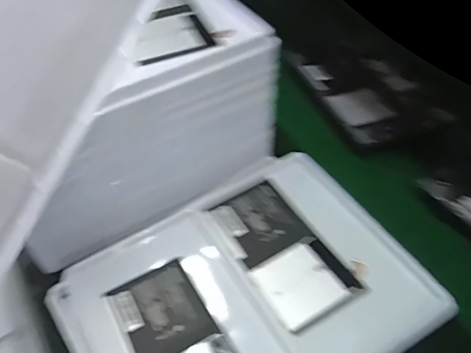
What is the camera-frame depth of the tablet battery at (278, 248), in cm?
47.1
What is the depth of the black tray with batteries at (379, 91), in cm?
66.4
